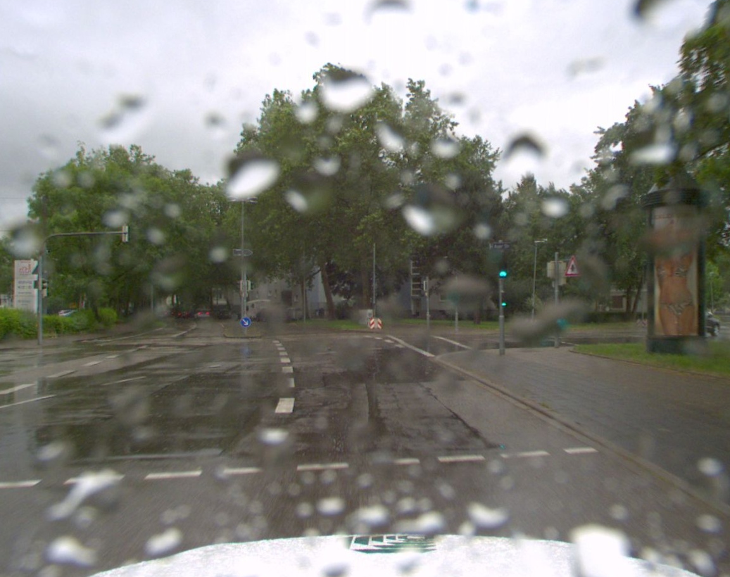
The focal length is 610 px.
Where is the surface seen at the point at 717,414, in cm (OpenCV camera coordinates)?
(455, 161, 779)

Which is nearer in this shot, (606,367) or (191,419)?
(191,419)

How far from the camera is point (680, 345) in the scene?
15.8 meters

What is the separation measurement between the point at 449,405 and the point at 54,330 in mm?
33693

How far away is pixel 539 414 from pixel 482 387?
2.79 m

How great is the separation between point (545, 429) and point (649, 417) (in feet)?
5.35

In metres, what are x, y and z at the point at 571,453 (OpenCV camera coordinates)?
(2.14, 1.68, 6.27)

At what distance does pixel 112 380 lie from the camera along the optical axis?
1330 cm

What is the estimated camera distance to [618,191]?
4993 centimetres

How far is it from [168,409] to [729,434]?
7507mm

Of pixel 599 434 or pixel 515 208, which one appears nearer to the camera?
pixel 599 434

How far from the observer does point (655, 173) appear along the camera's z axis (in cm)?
1486

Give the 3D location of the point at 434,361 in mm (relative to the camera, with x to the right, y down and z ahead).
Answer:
(1963, 2032, 17197)

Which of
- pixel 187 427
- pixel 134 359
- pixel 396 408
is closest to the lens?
pixel 187 427

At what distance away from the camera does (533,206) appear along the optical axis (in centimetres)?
5739

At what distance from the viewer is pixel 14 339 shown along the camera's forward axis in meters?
30.7

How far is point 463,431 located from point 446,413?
4.89 ft

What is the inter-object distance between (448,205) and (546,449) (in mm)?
42558

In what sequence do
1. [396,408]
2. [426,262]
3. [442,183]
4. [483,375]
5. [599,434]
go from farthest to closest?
1. [426,262]
2. [442,183]
3. [483,375]
4. [396,408]
5. [599,434]

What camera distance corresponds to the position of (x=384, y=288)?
7072 centimetres

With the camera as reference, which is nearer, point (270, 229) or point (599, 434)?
point (599, 434)

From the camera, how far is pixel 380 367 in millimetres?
42813

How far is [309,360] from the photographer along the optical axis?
1791 cm
